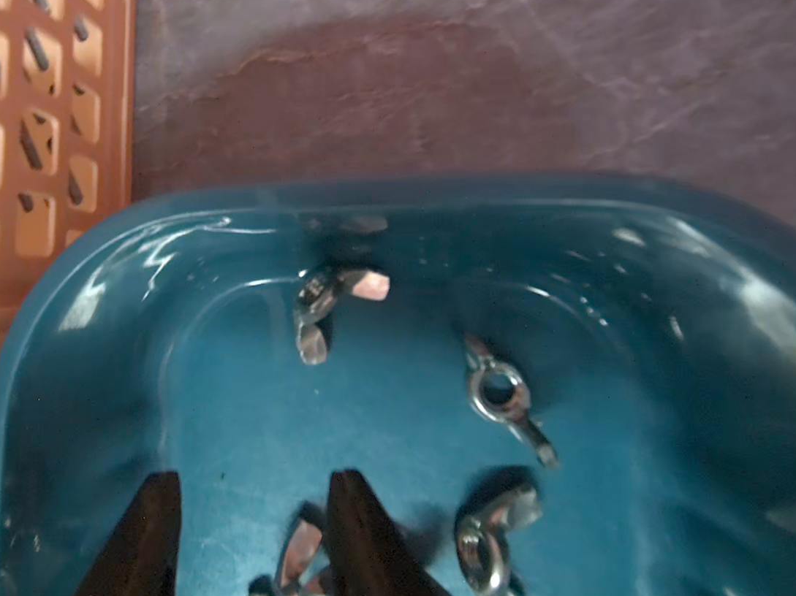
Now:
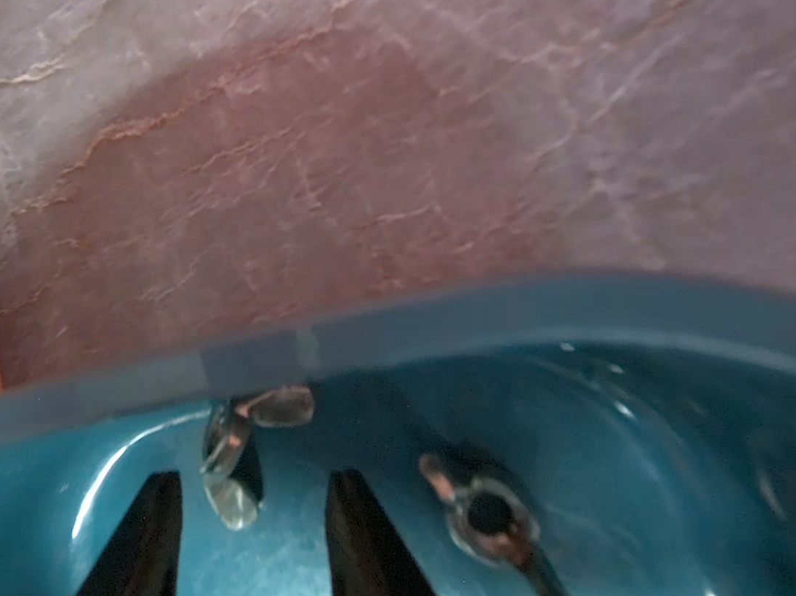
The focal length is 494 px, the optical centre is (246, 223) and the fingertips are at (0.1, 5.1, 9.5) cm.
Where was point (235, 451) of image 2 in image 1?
[326, 305]
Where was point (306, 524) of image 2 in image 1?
[359, 372]
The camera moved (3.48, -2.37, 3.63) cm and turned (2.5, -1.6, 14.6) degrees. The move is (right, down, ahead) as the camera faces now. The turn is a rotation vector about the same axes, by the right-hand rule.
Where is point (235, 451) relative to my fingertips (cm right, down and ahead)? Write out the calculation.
Same point in image 1: (326, 305)
Lens distortion: small
Without the rotation = (326, 305) rotated by (-2.5, 1.6, -14.6) degrees = (362, 303)
Disparity in y = 303 - 451 = -148 px
Pixels from centre = 303 - 223 = 80 px
Depth = (focal length * move down - pixels from centre * move ahead) / disparity = (494 * (-2.37) - 80 * 3.63) / (-148) = (-1170.78 - 290.4) / (-148) = -1461.18 / (-148) = 9.9 cm
Right of the camera: about -0.2 cm
Down from the camera: about 4.3 cm
From the fingertips = (right, down, depth) - fingertips = (-0.2, 4.3, 9.9) - (0.1, 5.1, 9.5) = (-0.3, -0.8, 0.4) cm
Would the fingertips close on that exact spot? maybe
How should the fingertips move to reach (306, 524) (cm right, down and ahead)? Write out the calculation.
Same point in image 1: (359, 372)
Lens distortion: small
Without the rotation = (359, 372) rotated by (-2.5, 1.6, -14.6) degrees = (413, 361)
Disparity in y = 361 - 524 = -163 px
Pixels from centre = 361 - 223 = 138 px
Depth = (focal length * move down - pixels from centre * move ahead) / disparity = (494 * (-2.37) - 138 * 3.63) / (-163) = (-1170.78 - 500.94) / (-163) = -1671.72 / (-163) = 10.3 cm
Right of the camera: about 1.2 cm
Down from the camera: about 5.9 cm
From the fingertips = (right, down, depth) - fingertips = (1.2, 5.9, 10.3) - (0.1, 5.1, 9.5) = (1.1, 0.8, 0.8) cm
Would the fingertips close on that exact spot? yes
